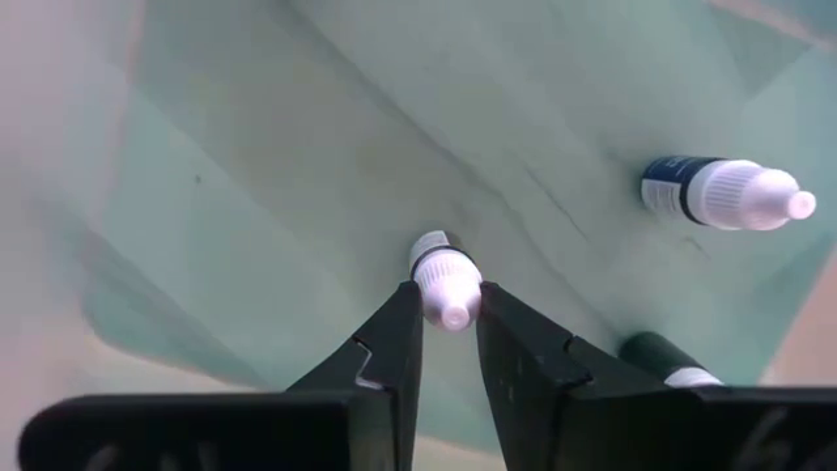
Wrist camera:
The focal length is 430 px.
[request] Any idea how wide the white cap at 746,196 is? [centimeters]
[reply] Approximately 1.6 centimeters
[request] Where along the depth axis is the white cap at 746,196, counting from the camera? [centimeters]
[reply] Approximately 10.1 centimeters
